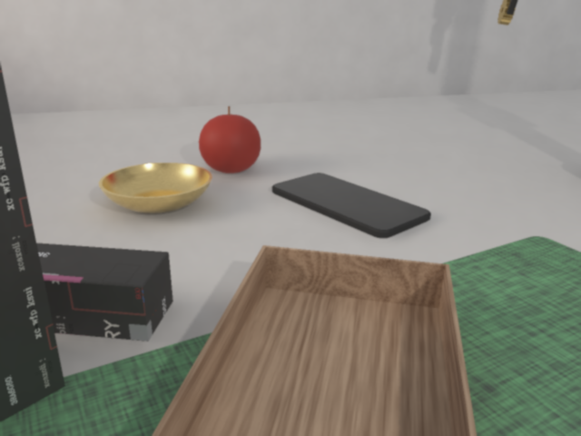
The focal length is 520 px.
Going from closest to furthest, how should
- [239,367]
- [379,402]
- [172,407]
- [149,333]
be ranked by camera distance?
1. [172,407]
2. [379,402]
3. [239,367]
4. [149,333]

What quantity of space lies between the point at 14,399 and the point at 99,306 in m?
0.07

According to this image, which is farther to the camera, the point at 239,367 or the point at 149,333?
the point at 149,333

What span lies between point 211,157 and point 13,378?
14.44 inches

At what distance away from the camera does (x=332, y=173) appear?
0.62 metres

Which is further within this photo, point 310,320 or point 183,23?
point 183,23

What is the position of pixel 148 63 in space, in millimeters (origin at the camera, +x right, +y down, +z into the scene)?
(-258, -281, 936)

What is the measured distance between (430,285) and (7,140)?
25.6 cm

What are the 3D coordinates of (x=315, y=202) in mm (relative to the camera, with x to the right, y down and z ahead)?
(25, -16, 508)

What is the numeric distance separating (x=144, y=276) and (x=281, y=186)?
0.26m

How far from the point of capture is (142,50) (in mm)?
926

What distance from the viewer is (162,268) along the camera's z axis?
328mm

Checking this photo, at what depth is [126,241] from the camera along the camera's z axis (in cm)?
44.1

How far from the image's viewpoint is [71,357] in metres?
0.30

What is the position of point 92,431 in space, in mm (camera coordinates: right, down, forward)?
(-95, 102, 248)

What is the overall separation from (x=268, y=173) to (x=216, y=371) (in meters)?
0.37

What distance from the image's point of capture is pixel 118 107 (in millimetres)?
950

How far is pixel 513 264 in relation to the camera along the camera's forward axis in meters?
0.41

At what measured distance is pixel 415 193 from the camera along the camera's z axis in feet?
1.83

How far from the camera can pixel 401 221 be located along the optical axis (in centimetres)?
46.7

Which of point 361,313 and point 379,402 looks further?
point 361,313

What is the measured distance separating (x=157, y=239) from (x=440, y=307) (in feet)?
0.80

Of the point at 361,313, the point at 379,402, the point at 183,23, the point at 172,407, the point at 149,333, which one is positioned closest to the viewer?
the point at 172,407
